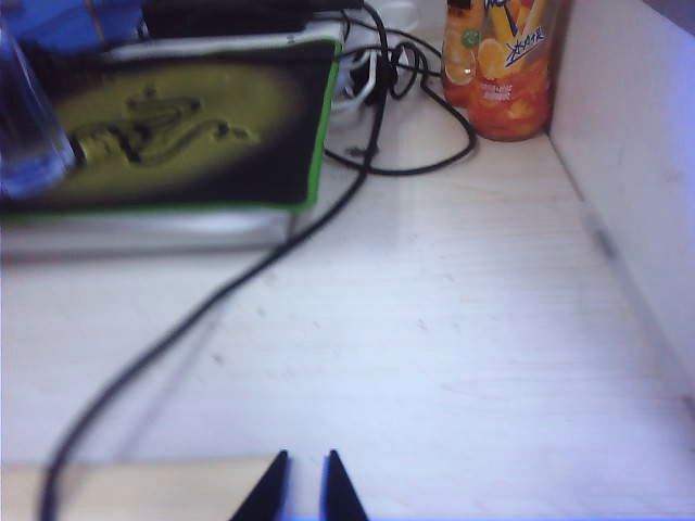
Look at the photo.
The spot at <77, 319> sits 303 millimeters from the camera.
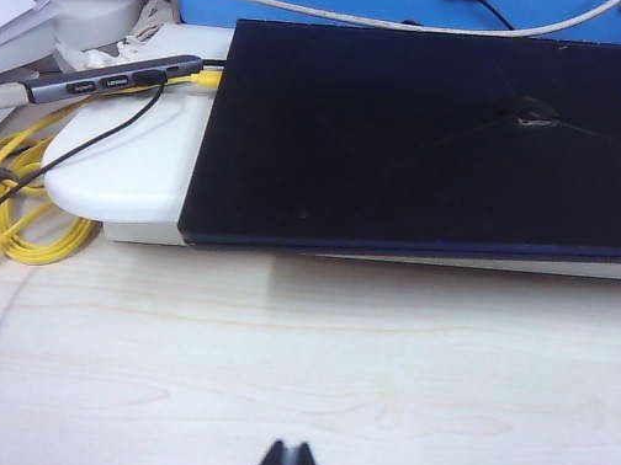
The spot at <65, 172> sits 284 millimeters from the camera.
